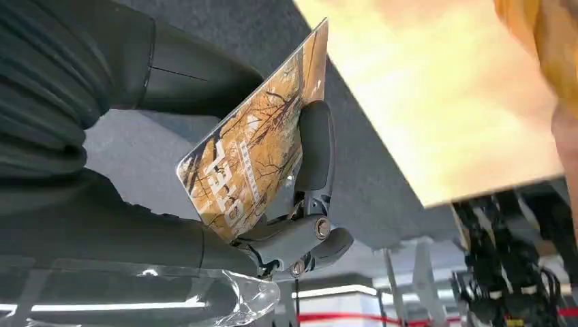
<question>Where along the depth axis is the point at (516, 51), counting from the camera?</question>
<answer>Its depth is about 26.6 centimetres.</answer>
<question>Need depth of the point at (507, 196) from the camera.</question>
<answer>92.5 centimetres, roughly.</answer>
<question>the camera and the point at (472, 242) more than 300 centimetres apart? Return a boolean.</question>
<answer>False</answer>
